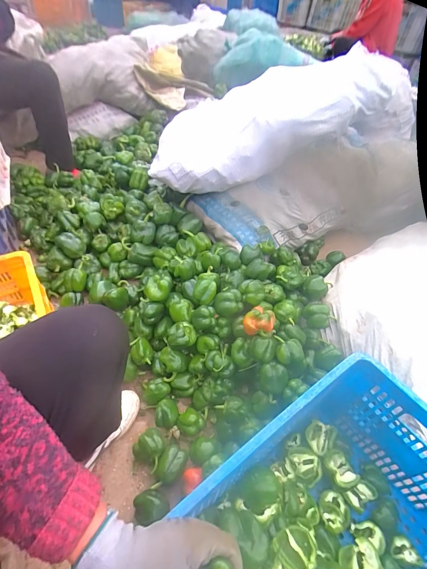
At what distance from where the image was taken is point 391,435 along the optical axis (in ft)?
2.033

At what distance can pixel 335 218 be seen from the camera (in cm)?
112.7

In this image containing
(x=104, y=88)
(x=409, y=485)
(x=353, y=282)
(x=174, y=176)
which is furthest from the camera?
(x=104, y=88)

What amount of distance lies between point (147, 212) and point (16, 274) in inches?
18.27

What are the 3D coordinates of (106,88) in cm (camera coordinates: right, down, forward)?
(-53.1, -97.3, 150.0)

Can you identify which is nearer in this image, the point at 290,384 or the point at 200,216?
the point at 290,384

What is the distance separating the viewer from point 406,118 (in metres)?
1.620

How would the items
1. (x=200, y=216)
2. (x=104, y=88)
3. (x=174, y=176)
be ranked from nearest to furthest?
1. (x=174, y=176)
2. (x=200, y=216)
3. (x=104, y=88)

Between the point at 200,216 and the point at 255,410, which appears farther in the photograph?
the point at 200,216

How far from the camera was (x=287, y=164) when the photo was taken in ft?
3.337

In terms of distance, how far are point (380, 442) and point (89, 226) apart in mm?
1039

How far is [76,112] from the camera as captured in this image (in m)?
1.539

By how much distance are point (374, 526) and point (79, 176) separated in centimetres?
151.0

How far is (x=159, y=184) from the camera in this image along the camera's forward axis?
3.569ft

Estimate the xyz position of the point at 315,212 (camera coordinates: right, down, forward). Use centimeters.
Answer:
(36.3, -25.6, 107.4)

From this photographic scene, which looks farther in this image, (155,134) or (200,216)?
(155,134)

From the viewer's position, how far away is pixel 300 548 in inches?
21.18

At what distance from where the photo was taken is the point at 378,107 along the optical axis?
3.329ft

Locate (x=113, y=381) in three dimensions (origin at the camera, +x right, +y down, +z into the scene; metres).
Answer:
(-0.138, 0.134, 0.415)

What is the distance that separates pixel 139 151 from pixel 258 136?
0.660 m

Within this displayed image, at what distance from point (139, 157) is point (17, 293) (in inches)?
33.23

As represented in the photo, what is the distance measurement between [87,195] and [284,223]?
0.759m

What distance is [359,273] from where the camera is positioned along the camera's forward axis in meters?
0.851
